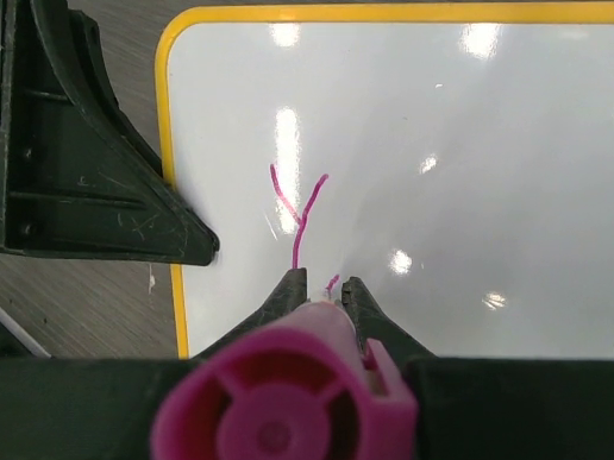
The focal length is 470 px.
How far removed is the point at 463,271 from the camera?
0.160 meters

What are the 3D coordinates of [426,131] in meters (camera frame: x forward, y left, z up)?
(0.152, -0.040, 0.033)

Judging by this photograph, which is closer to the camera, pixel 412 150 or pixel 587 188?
pixel 587 188

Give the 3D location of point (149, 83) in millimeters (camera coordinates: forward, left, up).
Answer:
(438, 146, 136)

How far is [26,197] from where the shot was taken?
18.5 centimetres

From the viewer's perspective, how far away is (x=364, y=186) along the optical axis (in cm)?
16.8

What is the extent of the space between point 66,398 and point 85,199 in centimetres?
17.7

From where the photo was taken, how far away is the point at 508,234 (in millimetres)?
148

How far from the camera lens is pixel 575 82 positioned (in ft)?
0.415

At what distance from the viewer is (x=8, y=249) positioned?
0.183 m

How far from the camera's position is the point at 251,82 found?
0.180 m

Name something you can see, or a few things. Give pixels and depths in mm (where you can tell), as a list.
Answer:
- pink marker (277,427)
- board (486,159): 145 mm

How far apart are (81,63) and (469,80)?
158mm

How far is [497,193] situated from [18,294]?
44.1cm

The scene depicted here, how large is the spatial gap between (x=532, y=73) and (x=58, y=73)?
16.4 cm

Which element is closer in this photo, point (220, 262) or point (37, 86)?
point (37, 86)

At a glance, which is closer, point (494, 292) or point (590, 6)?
point (590, 6)

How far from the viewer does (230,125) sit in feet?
0.619
